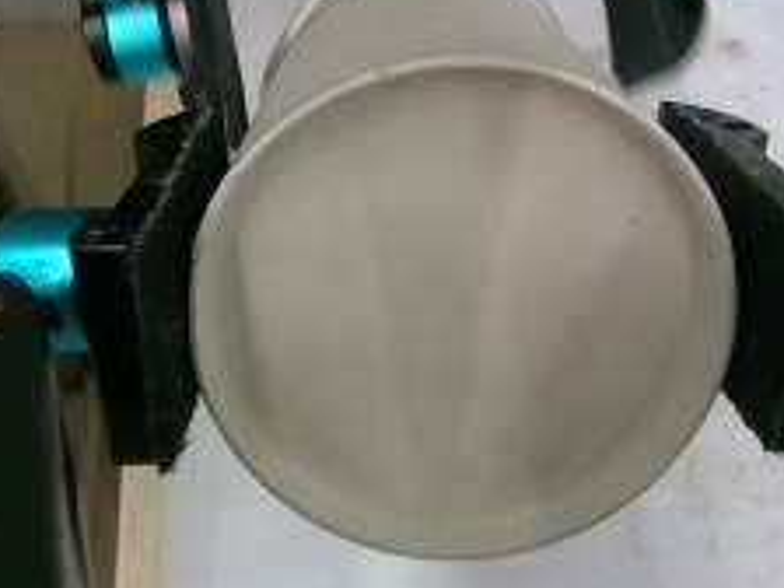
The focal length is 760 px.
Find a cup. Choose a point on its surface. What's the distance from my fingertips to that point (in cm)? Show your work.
Where the fingertips would meet: at (440, 246), depth ≈ 11.2 cm
Cup: at (463, 309), depth ≈ 8.2 cm
Forward = object depth - fingertip depth = 8.2 - 11.2 = -3.0 cm
Right of the fingertips ≈ 0.0 cm
Down from the fingertips ≈ 0.5 cm
Distance = sqrt(forward^2 + right^2 + down^2) = sqrt((-3.0)^2 + 0.0^2 + 0.5^2) = 3.0 cm
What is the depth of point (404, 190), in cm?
7.8
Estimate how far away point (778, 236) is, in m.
0.079
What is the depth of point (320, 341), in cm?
8.5
